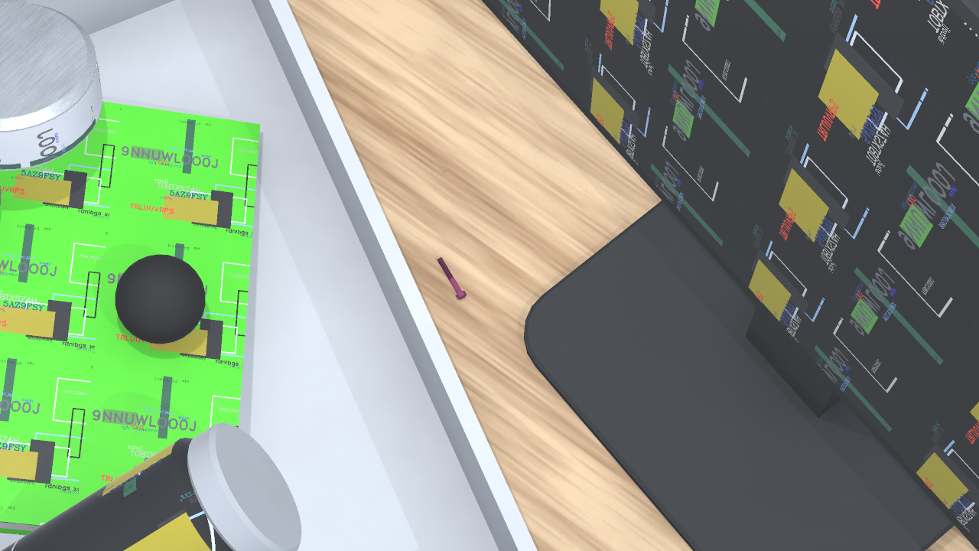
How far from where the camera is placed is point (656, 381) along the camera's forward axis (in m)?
1.02

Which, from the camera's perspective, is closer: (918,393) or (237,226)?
(918,393)

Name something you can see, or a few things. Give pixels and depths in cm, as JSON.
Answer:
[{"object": "ball", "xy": [160, 298], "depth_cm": 95.2}]

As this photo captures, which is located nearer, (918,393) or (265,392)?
(918,393)

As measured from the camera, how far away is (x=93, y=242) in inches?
39.46

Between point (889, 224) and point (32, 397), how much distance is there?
1.400ft

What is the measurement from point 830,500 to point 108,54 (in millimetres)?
444

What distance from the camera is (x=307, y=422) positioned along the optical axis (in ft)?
3.36

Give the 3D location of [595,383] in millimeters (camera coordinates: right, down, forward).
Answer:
(53, 54, 1022)

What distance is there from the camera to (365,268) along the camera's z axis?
3.441 feet

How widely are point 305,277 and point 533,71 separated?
165 mm

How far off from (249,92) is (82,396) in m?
0.20

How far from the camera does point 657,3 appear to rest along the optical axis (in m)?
0.79

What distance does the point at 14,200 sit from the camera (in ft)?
3.29

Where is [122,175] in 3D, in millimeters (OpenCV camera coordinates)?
(-185, -50, 1024)

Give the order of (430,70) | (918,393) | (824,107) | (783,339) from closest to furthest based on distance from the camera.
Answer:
(824,107)
(918,393)
(783,339)
(430,70)

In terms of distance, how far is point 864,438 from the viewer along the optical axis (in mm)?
1011

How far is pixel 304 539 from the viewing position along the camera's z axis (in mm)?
1006
